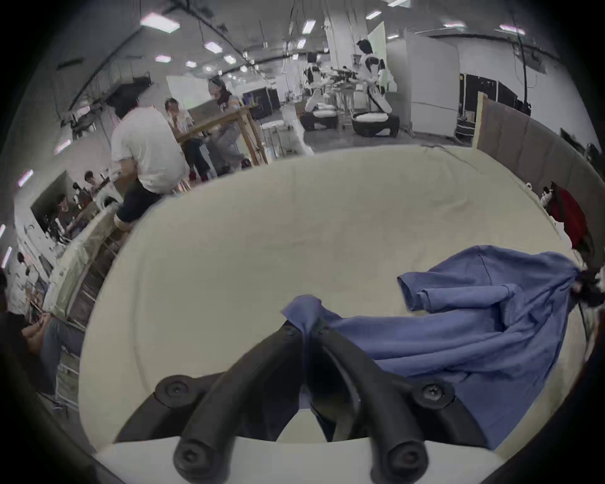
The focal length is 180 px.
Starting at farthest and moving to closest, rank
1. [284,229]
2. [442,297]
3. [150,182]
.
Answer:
[150,182] > [284,229] > [442,297]

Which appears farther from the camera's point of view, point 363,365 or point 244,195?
point 244,195

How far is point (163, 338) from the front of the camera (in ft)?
0.849

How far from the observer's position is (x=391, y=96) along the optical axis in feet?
7.312

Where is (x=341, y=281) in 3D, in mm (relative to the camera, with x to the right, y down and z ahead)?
(66, 66, 295)

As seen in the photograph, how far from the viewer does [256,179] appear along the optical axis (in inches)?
25.32

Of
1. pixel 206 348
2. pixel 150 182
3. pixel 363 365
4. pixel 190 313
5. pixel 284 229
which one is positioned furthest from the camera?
pixel 150 182

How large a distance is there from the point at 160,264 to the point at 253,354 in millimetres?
523

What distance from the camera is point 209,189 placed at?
68.5 cm

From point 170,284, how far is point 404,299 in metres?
0.497

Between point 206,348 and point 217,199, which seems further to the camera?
point 217,199

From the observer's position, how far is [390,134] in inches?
84.87

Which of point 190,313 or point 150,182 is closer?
point 190,313

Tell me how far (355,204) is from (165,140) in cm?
128.8

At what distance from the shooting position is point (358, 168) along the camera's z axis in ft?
1.852

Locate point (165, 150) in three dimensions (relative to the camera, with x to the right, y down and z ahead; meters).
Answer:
(-0.923, -0.623, 0.871)

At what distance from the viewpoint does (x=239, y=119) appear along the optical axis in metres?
1.177

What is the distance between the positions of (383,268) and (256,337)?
0.797 ft

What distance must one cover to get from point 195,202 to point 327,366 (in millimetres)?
747

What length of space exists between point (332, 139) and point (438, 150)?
2084 millimetres

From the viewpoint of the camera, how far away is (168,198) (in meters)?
0.778

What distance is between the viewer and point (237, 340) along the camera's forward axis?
0.820ft

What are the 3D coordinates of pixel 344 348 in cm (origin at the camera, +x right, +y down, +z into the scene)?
(2.0, 5.2, 7.6)
